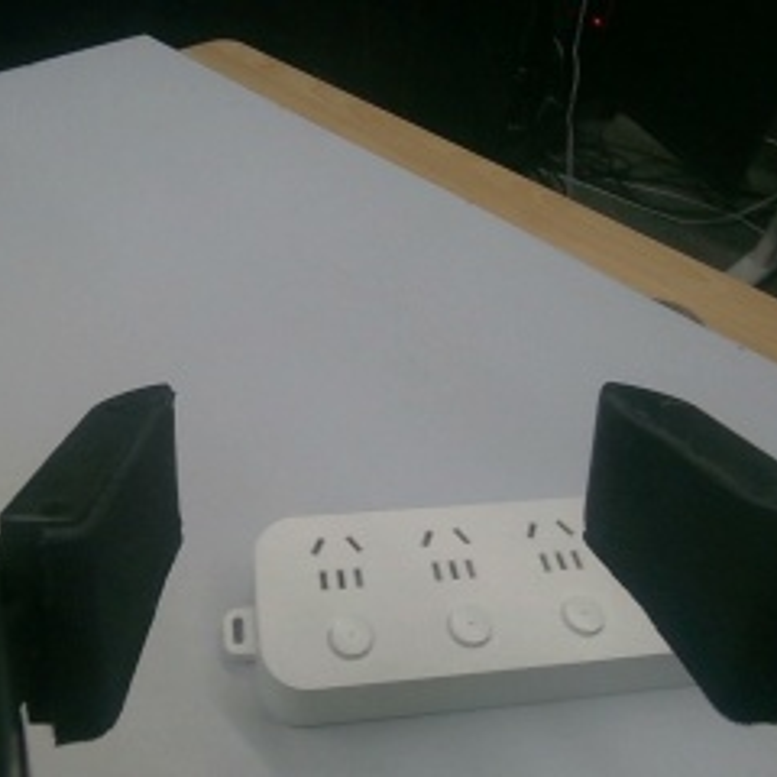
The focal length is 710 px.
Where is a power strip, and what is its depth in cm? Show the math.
Position in the image: (435, 610)
Endpoints: (443, 510), (462, 707)
Apparent size = √((462 - 443)² + (707 - 510)²) = 198 px
Real size ≈ 7.0 cm
Depth = focal length × real size / apparent size = 710 × 7.0 / 198 = 25.1 cm
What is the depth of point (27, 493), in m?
0.07
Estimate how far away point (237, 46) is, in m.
0.69
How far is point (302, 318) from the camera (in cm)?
39.9
